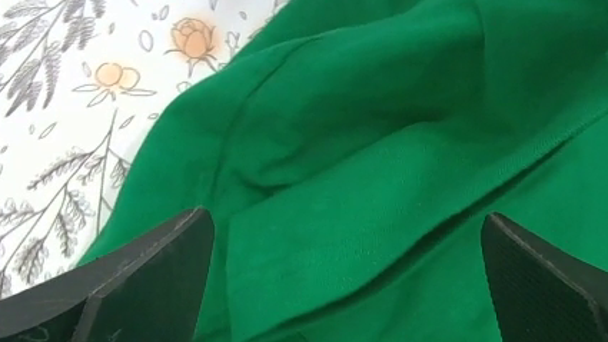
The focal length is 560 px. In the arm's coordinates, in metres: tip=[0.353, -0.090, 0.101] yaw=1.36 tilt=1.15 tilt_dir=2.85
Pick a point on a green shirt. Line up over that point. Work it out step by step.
Green shirt: at (374, 181)
Spot straight below the gripper: (321, 240)
Offset right in the picture ≈ 0.017 m
Offset up in the picture ≈ 0.020 m
Picture right, in the arm's axes = (cos(yaw), sin(yaw)) = (cos(1.36), sin(1.36)) = (0.209, 0.978)
Picture up, in the arm's axes = (-sin(yaw), cos(yaw)) = (-0.978, 0.209)
Move = offset right × picture right + offset up × picture up = 0.017 × (0.209, 0.978) + 0.020 × (-0.978, 0.209) = (-0.016, 0.021) m
Goal = tip + move = (0.353, -0.090) + (-0.016, 0.021) = (0.337, -0.069) m
Length of the move = √((-0.016)² + 0.021²) = 0.026 m
Lined up before moving (within 0.02 m)? 0.026 ≥ 0.02, so no
